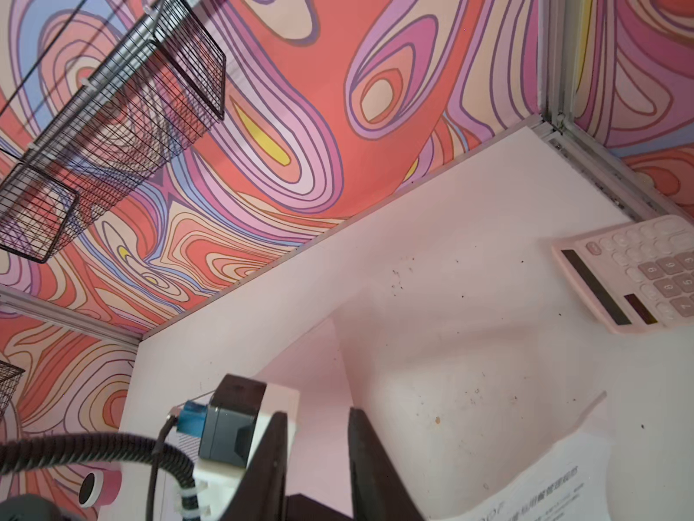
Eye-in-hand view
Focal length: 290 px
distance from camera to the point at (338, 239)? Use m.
0.647 m

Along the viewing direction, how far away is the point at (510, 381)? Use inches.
15.5 in

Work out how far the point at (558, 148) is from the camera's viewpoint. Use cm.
52.4 cm

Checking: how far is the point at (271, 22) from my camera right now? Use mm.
397 mm

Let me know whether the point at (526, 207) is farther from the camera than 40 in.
No

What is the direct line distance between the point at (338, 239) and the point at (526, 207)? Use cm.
33.8 cm

